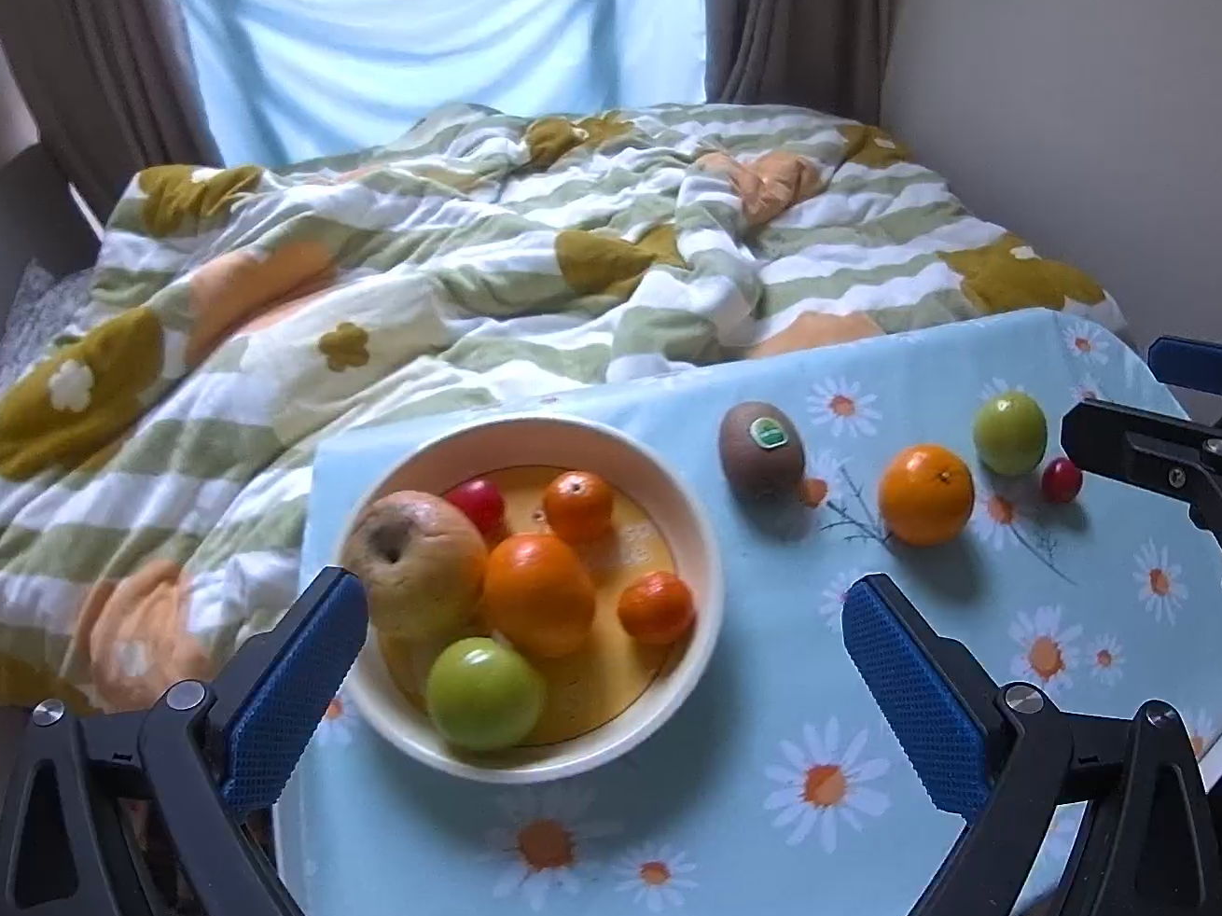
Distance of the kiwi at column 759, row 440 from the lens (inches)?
12.3

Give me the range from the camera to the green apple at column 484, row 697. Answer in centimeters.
20.8

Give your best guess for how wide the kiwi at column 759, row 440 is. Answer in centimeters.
4.7

